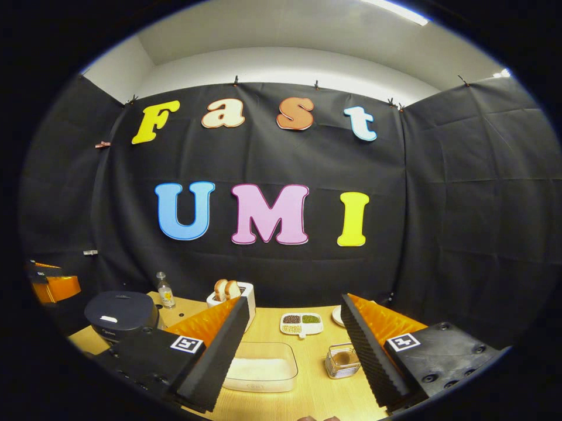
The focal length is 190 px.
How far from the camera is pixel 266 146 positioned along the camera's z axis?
86.5cm

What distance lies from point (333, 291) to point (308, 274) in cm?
18.4

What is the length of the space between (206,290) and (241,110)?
1059mm

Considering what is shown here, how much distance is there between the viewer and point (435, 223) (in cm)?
75.5

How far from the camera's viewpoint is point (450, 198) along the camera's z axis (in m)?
0.677

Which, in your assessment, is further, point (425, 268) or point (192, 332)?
point (425, 268)

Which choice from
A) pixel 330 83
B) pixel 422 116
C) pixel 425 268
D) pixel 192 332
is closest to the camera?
pixel 192 332

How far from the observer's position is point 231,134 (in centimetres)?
85.3

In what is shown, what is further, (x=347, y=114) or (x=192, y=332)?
(x=347, y=114)

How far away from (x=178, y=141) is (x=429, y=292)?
1594mm

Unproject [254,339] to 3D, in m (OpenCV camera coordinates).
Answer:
(-0.099, 0.493, 0.493)

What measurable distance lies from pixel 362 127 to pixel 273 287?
112.9cm

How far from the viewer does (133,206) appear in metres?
0.748

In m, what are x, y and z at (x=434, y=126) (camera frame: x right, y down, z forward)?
(0.929, -0.608, 0.756)

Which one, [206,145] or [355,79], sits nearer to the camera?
[206,145]

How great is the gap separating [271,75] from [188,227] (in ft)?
3.866

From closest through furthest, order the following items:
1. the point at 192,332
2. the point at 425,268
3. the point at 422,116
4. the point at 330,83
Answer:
the point at 192,332, the point at 425,268, the point at 422,116, the point at 330,83

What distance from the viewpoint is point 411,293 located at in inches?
30.54

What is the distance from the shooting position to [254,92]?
2.896 ft

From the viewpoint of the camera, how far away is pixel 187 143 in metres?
0.812

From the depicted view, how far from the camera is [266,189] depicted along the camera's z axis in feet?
2.813

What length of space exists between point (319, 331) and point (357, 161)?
93.3 centimetres

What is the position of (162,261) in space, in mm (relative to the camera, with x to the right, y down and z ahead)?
(-603, 281, 782)
